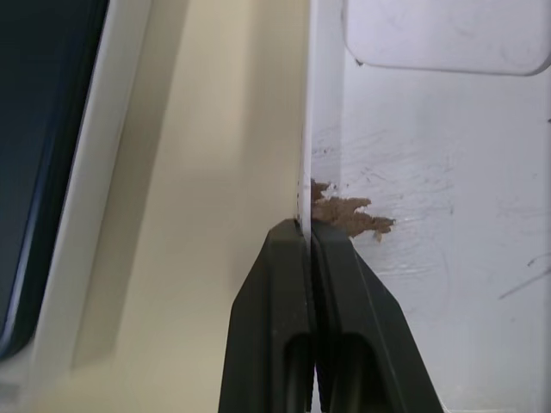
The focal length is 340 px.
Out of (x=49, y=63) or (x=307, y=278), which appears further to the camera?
(x=49, y=63)

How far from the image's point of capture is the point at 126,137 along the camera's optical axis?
4.64 inches

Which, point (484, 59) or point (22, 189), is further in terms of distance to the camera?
point (484, 59)

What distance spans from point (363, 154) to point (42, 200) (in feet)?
0.318

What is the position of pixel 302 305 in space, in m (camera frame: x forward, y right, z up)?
(0.063, 0.006, -0.018)

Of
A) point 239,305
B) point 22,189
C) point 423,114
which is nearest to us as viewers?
point 239,305

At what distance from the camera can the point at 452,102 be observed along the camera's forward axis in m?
0.118

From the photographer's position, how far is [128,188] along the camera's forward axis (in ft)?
0.385

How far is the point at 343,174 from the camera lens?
0.374 ft

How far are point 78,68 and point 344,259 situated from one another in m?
0.090

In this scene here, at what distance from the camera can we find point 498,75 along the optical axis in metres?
0.121

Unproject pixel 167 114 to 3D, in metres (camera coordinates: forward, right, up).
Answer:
(0.124, -0.038, 0.033)

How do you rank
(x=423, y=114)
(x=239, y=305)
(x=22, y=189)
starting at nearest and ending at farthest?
(x=239, y=305), (x=22, y=189), (x=423, y=114)

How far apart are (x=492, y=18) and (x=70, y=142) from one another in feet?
0.491

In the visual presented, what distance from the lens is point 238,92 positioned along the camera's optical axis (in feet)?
0.422

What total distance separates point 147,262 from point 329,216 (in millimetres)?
65

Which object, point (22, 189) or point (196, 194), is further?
point (196, 194)

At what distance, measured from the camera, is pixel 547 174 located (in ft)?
0.386

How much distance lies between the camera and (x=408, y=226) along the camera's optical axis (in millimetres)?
112

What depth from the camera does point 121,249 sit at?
117 mm

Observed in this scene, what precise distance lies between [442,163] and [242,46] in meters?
0.085

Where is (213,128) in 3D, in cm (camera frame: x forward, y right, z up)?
(12.6, -2.1, 2.9)

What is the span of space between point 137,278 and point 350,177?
81 mm
